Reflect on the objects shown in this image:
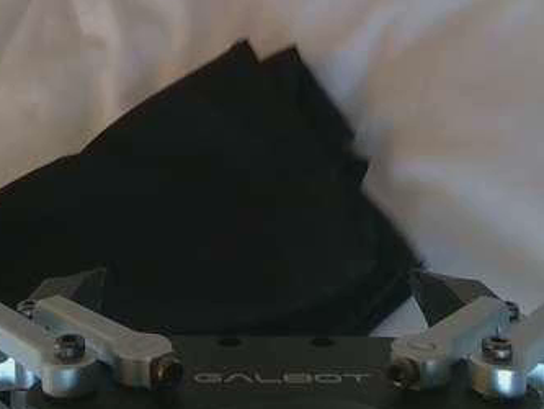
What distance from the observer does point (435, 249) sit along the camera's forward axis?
27.9cm

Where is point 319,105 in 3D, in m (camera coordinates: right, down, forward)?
(0.024, -0.050, 0.322)

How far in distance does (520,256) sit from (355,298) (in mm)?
67

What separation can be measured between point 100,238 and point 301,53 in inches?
5.77

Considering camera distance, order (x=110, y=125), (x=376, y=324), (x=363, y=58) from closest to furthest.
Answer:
(x=376, y=324) → (x=363, y=58) → (x=110, y=125)

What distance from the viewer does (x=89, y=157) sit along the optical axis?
1.179ft

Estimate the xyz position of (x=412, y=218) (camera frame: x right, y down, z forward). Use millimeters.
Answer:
(61, 6, 288)

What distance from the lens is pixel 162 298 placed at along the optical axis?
306 millimetres

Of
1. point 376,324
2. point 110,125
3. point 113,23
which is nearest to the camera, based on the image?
point 376,324

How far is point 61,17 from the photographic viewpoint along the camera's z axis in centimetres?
44.4

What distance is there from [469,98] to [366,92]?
50 mm

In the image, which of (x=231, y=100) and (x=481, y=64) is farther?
(x=231, y=100)

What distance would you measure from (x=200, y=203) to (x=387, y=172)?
9.3 centimetres

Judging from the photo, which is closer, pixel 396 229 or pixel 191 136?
pixel 396 229

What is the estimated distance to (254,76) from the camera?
0.335m

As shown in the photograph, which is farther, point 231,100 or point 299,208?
point 231,100

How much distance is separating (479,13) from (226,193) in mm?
151

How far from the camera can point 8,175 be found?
0.389 metres

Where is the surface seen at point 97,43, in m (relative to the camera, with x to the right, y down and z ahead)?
(-0.116, -0.107, 0.411)

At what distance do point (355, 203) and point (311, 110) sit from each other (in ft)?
0.199

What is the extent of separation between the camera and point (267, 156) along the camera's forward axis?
31.5 centimetres

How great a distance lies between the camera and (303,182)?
0.990ft

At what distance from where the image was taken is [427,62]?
1.023ft
